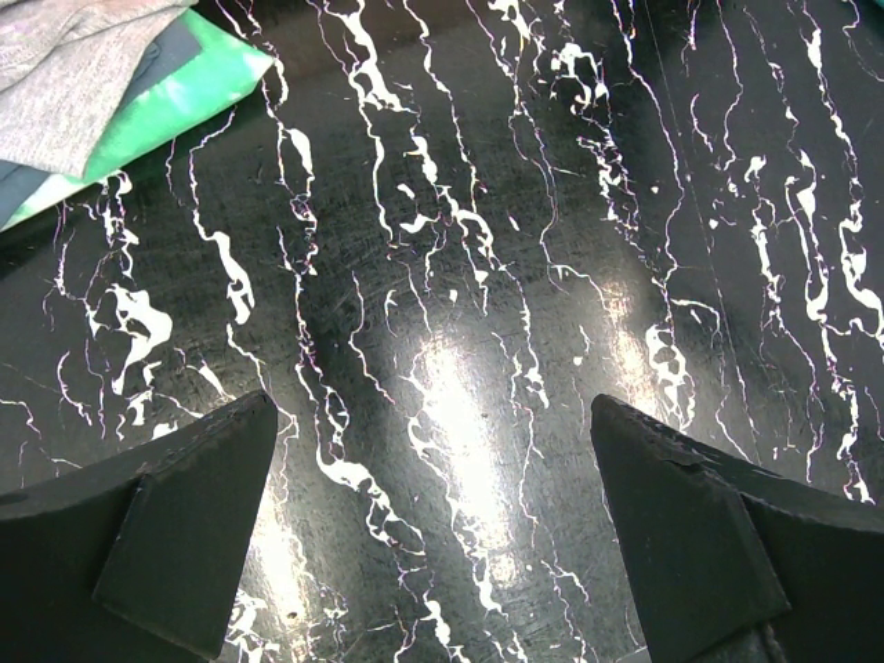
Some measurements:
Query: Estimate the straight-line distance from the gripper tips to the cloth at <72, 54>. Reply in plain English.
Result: 24 cm from the fingertips.
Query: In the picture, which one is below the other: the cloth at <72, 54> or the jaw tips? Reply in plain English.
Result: In the picture, the jaw tips are below the cloth at <72, 54>.
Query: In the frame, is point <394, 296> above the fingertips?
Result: Yes.
